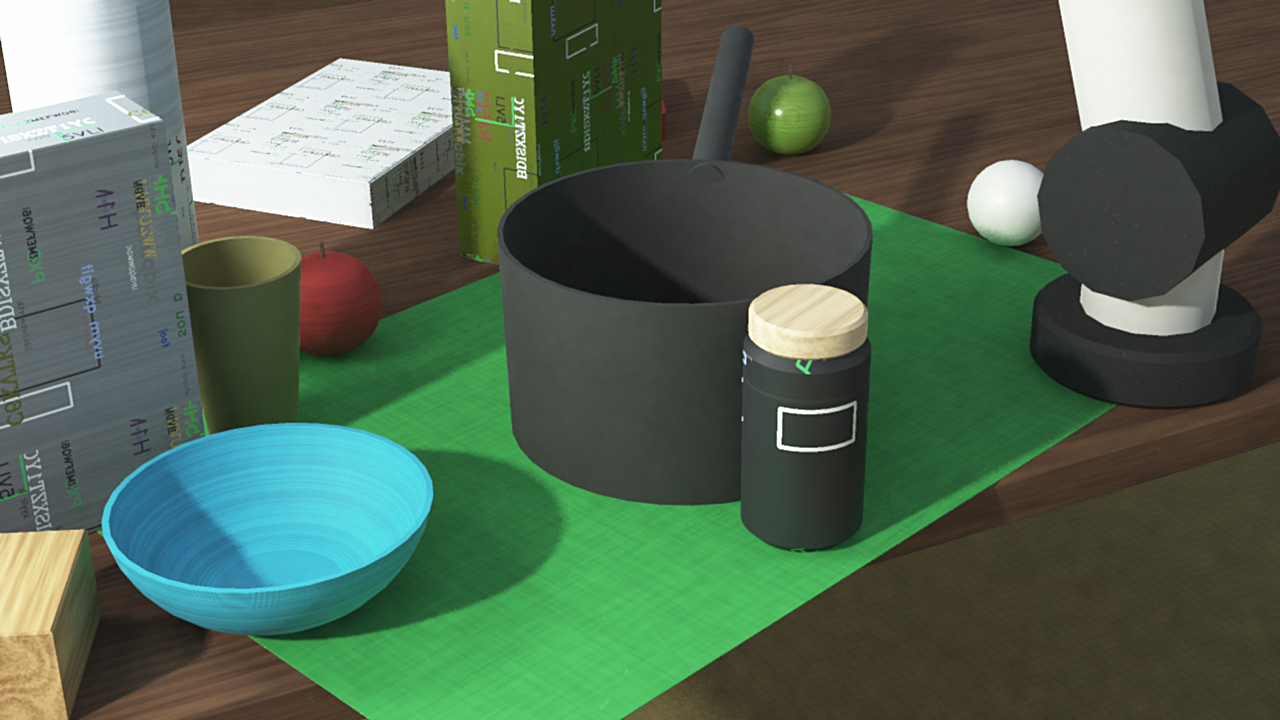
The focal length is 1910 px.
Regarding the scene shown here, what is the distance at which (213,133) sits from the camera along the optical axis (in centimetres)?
139.1

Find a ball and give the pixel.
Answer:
(1006,203)

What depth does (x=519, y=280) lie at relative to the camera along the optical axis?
0.978m

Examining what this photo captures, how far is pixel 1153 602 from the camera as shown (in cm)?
201.6

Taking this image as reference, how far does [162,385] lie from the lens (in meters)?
0.961

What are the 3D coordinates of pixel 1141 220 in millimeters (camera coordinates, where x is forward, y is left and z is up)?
(1033, -271, 75)

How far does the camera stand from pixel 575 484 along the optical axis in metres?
1.003

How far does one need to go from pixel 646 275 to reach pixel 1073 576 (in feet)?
3.526

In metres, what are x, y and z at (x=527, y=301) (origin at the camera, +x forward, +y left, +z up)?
(0.977, 0.058, 0.030)

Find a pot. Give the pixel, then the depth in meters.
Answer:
[649,363], 0.948 meters

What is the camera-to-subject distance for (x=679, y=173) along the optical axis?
1.110m

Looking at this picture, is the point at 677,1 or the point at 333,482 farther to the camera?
the point at 677,1

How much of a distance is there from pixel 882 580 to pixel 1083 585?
0.702ft

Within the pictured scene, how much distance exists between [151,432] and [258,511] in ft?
0.227

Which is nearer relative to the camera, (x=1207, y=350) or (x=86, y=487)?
(x=86, y=487)

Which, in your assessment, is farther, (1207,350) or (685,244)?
(685,244)

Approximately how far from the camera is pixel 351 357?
3.743ft

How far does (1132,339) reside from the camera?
1.074 meters

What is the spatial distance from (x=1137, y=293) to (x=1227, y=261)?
0.768ft
